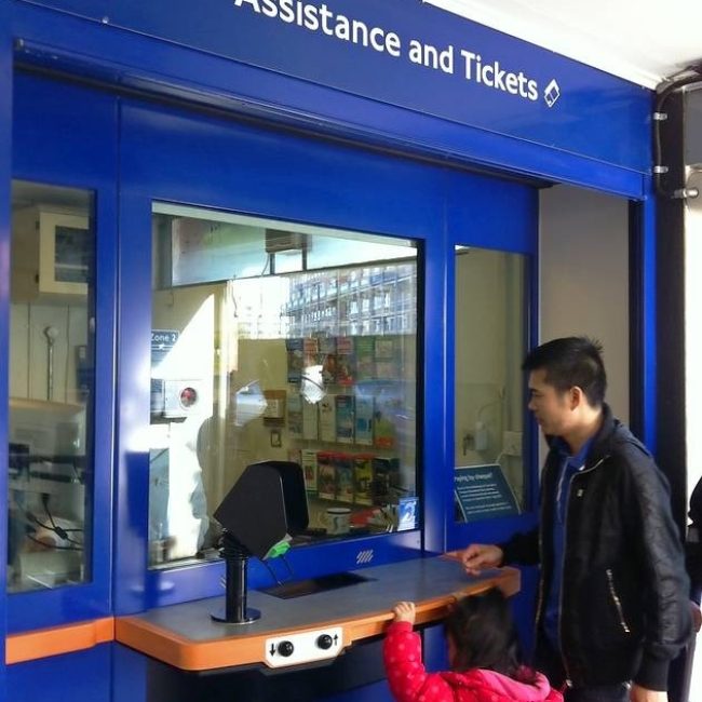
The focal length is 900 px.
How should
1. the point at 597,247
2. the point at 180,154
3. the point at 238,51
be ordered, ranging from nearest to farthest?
the point at 238,51, the point at 180,154, the point at 597,247

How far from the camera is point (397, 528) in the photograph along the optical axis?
2953 millimetres

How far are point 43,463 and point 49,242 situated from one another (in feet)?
1.75

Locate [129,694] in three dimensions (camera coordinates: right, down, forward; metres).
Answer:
(-0.55, 0.85, 2.24)

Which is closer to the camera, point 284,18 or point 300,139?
point 284,18

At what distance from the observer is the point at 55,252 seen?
7.16ft

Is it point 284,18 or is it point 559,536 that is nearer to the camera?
point 284,18

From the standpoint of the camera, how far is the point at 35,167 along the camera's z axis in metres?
2.11

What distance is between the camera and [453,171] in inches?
124

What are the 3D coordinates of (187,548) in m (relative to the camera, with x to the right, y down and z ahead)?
(-0.44, 0.53, 2.43)

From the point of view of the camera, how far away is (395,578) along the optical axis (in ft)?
8.68

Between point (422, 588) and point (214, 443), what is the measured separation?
71cm

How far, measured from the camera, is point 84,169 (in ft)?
7.14

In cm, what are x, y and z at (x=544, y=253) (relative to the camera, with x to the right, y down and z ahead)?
(77, -39, 360)

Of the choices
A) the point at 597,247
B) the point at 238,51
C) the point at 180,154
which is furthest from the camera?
the point at 597,247

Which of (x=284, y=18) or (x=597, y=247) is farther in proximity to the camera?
(x=597, y=247)

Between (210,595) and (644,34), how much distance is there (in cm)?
217

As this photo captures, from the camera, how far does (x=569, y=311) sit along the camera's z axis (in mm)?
3564

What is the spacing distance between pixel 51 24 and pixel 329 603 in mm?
1494

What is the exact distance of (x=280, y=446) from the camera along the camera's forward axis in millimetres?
2756

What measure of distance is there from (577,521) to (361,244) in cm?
112

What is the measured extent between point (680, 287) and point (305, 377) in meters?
1.45

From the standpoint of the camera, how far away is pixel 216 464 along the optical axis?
2.55 metres
